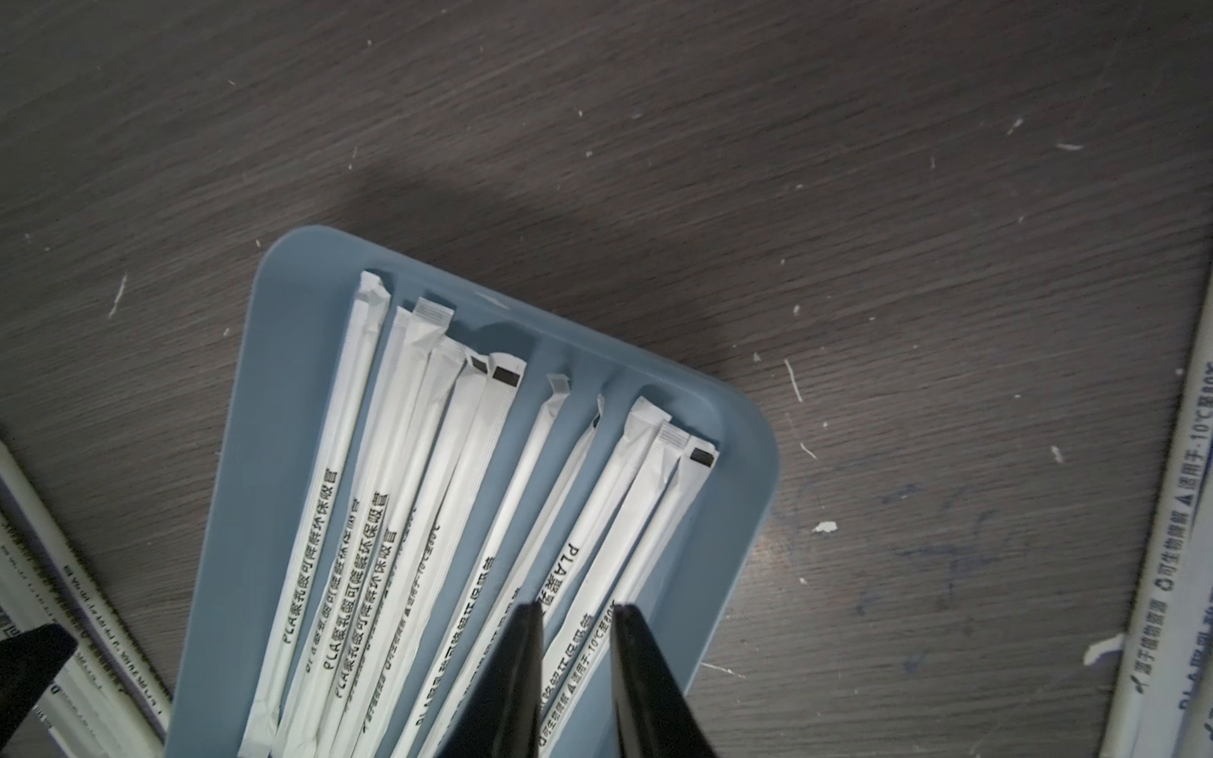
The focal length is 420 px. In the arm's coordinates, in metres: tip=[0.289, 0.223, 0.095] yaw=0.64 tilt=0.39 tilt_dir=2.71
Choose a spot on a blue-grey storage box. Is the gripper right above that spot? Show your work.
Blue-grey storage box: at (313, 261)
Where the gripper would land: (629, 492)
Gap right in the image ≈ -0.111 m
Gap up in the image ≈ 0.082 m
Image right, in the arm's axes = (cos(yaw), sin(yaw)) = (cos(0.64), sin(0.64)) = (0.802, 0.597)
Image up, in the arm's axes = (-sin(yaw), cos(yaw)) = (-0.597, 0.802)
Move = gap right * image right + gap up * image up = -0.111 * (0.802, 0.597) + 0.082 * (-0.597, 0.802) = (-0.138, -0.001) m
Target = tip + move = (0.289, 0.223) + (-0.138, -0.001) = (0.151, 0.222) m
Length of the move = sqrt((-0.138)^2 + (-0.001)^2) = 0.138 m
Lined up (within 0.02 m)? 0.138 >= 0.02, so no
